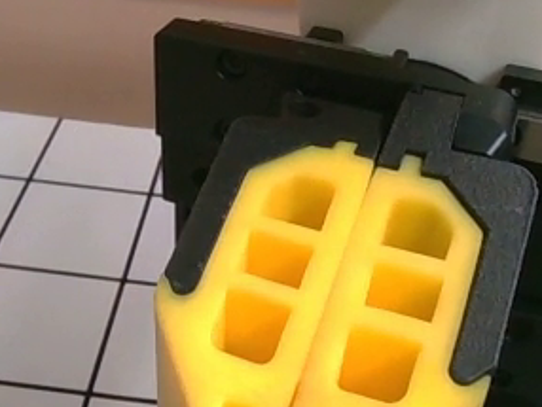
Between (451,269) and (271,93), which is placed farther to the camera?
(271,93)

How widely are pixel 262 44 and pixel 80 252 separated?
43.0 centimetres

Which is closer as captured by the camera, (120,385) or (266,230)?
(266,230)

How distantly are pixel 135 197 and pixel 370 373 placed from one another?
1.672ft

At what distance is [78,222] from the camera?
0.573 meters

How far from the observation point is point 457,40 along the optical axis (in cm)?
14.8

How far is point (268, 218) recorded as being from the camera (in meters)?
0.121

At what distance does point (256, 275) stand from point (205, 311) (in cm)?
1.3

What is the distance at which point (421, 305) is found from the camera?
112 millimetres

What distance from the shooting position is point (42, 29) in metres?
0.702

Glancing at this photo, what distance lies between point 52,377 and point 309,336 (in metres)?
0.391

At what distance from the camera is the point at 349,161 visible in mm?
125

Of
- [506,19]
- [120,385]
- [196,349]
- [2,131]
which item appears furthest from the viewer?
[2,131]

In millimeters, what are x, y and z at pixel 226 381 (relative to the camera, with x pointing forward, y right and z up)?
(102, -6, -25)

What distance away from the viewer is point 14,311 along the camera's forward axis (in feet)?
1.634

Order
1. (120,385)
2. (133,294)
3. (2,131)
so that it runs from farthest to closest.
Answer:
(2,131) → (133,294) → (120,385)

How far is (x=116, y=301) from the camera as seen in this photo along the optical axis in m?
0.513

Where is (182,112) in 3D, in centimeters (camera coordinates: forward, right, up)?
(15.4, -1.8, 1.8)

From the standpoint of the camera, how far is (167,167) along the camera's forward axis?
166 millimetres

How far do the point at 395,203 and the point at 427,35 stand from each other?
0.151 ft

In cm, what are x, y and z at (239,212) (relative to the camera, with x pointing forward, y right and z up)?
(11.9, -0.5, -0.2)

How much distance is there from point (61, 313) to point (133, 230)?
0.097 meters

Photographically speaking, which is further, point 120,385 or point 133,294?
point 133,294
